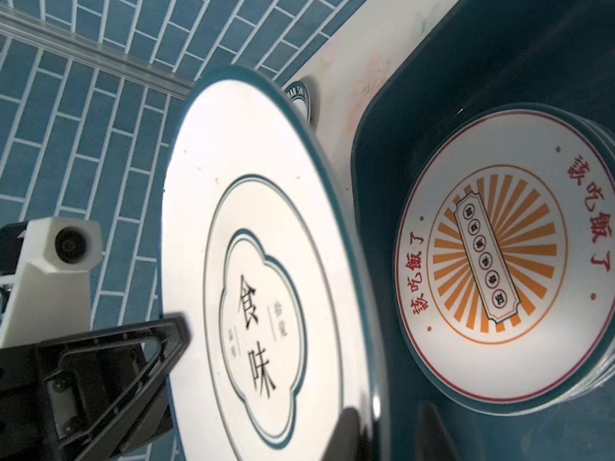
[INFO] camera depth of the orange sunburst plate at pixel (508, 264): 21.3 cm
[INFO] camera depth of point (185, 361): 21.4 cm
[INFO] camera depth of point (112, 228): 78.6 cm
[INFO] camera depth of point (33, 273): 24.3 cm
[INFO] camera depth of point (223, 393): 19.0 cm
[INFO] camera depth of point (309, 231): 12.1 cm
